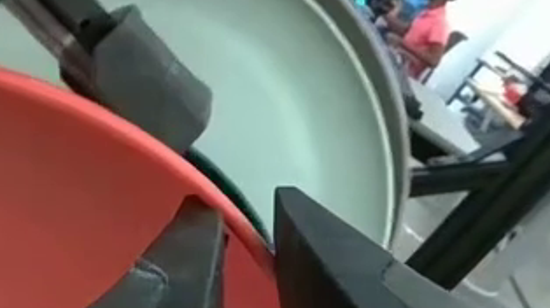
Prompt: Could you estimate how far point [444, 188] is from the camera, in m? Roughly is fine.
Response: 0.50 m.

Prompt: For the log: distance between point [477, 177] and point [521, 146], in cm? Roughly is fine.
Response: 4 cm.

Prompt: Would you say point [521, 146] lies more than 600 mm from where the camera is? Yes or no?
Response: No.

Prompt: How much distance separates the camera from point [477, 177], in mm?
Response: 490 mm.

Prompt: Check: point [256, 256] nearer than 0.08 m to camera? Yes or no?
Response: No.

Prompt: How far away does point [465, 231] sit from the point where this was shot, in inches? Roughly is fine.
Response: 20 in.

